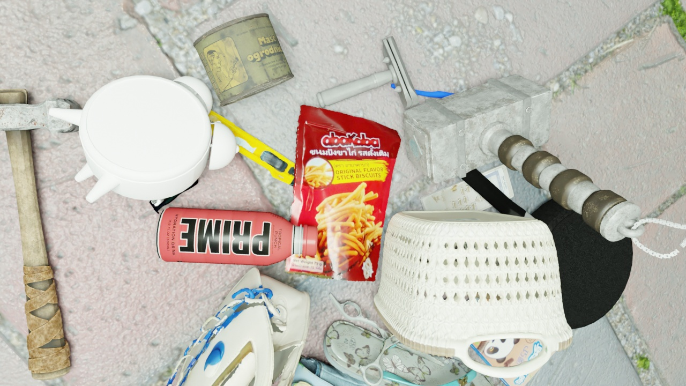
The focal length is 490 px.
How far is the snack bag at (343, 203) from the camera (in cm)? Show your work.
Edge pixels: (352, 115), (329, 277)
Actual size parallel to the image plane ≈ 20.7 cm
Apparent size = sqrt((352 - 329)^2 + (277 - 115)^2) = 164 px
Depth = focal length * actual size / apparent size = 490 * 20.7 / 164 = 61.8 cm
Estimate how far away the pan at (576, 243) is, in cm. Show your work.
Edge pixels: (475, 169), (589, 325)
Actual size parallel to the image plane ≈ 27.5 cm
Apparent size = sqrt((589 - 475)^2 + (325 - 169)^2) = 193 px
Depth = focal length * actual size / apparent size = 490 * 27.5 / 193 = 69.8 cm
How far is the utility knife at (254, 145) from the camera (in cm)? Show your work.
Edge pixels: (210, 118), (294, 177)
Actual size parallel to the image plane ≈ 12.5 cm
Apparent size = sqrt((294 - 210)^2 + (177 - 118)^2) = 103 px
Depth = focal length * actual size / apparent size = 490 * 12.5 / 103 = 59.5 cm
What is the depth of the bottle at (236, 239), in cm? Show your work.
Edge pixels: (156, 233), (316, 241)
Actual size parallel to the image plane ≈ 18.5 cm
Apparent size = sqrt((316 - 156)^2 + (241 - 233)^2) = 160 px
Depth = focal length * actual size / apparent size = 490 * 18.5 / 160 = 56.7 cm
